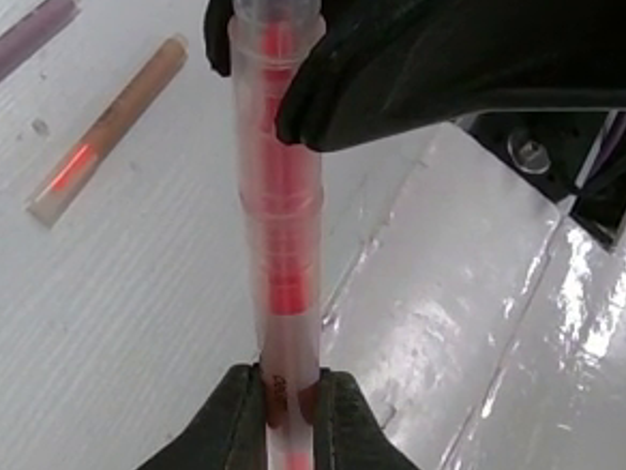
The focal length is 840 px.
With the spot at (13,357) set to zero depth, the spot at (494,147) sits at 13 centimetres.
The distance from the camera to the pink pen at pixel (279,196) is 10 centimetres.
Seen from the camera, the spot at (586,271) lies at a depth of 49 centimetres.
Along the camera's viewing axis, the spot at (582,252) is 49 centimetres out.
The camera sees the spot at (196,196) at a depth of 41 centimetres.
